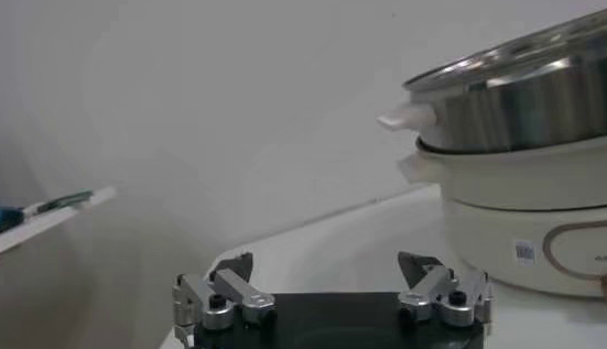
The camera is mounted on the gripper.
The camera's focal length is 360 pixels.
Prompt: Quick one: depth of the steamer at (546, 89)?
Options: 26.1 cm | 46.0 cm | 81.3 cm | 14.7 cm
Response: 26.1 cm

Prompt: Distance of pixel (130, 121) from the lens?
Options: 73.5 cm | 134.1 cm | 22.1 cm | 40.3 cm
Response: 73.5 cm

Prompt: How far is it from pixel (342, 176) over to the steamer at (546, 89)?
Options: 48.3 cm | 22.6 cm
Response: 48.3 cm

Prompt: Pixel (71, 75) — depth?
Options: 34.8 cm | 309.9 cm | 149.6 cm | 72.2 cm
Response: 72.2 cm

